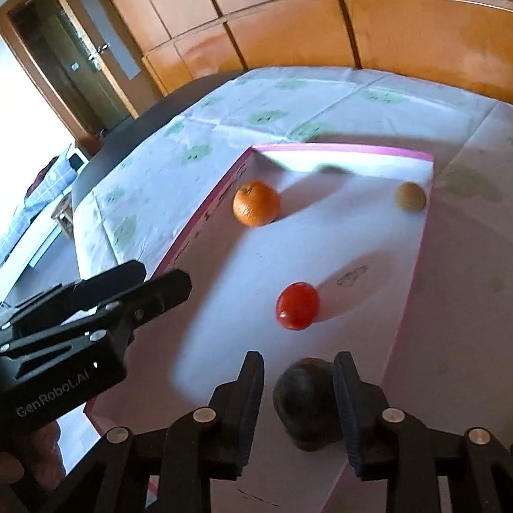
Query: What's the actual width across the small red tomato @ (297, 307)?
1) 0.6cm 2) 1.3cm 3) 0.3cm 4) 2.6cm
Result: 4) 2.6cm
Query: How wide do my fingers need to spread to hold the orange fruit @ (255, 202)?
1) 12.2cm 2) 3.8cm 3) 5.7cm 4) 8.3cm
Result: 2) 3.8cm
Query: From the camera's point of view, which is nearer: the small red tomato @ (297, 307) or the orange fruit @ (255, 202)?
1) the orange fruit 2) the small red tomato
Result: 2) the small red tomato
